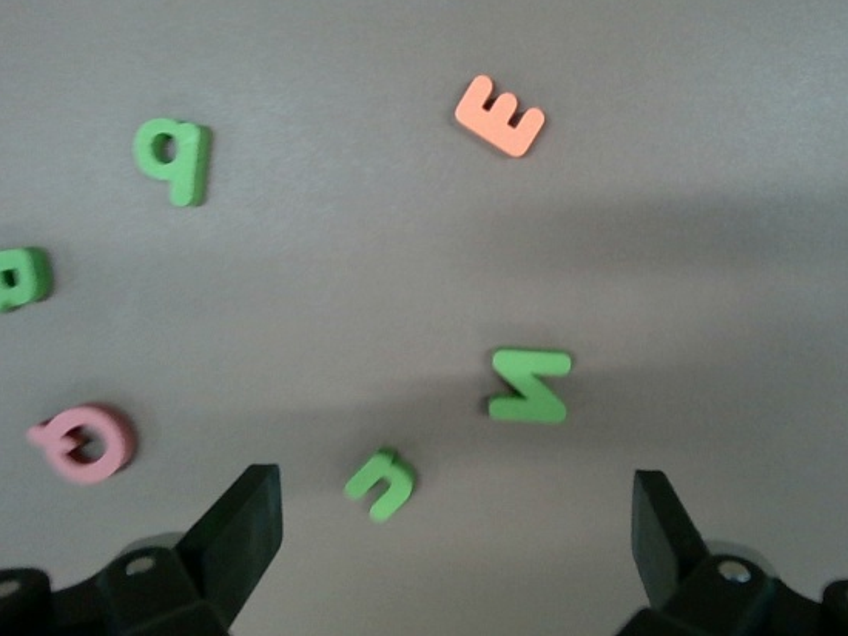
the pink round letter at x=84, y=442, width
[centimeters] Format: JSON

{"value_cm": 3}

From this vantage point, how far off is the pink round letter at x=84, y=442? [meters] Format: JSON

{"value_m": 0.25}

